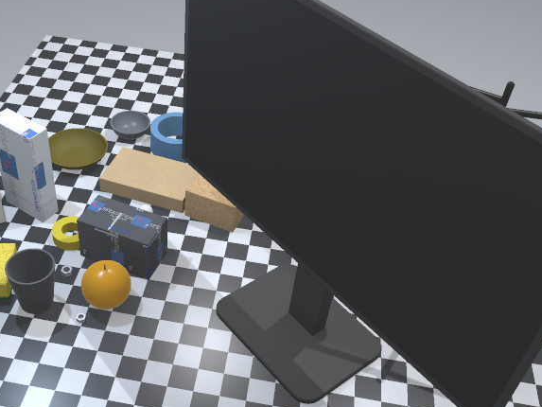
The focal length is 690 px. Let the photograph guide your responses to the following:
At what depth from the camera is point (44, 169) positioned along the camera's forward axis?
111.3cm

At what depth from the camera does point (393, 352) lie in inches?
41.39

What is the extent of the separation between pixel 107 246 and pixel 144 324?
0.141 metres

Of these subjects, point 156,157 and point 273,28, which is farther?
point 156,157

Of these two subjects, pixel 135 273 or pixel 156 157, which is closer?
pixel 135 273

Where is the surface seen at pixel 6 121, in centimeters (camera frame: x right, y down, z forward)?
(-42.2, -13.1, 107.5)

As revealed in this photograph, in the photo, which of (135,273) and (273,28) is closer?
(273,28)

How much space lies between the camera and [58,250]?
1127 millimetres

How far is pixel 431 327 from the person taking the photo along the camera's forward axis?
814 mm

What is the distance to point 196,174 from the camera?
4.133 feet

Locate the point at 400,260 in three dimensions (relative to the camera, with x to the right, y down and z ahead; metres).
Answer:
(0.149, 0.066, 0.810)

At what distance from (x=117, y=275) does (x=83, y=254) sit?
0.132 meters

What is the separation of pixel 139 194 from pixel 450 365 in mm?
636

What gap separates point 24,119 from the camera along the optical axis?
3.555 ft

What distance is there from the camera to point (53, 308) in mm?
1039

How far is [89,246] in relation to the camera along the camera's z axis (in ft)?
3.609

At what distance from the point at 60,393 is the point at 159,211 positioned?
390mm
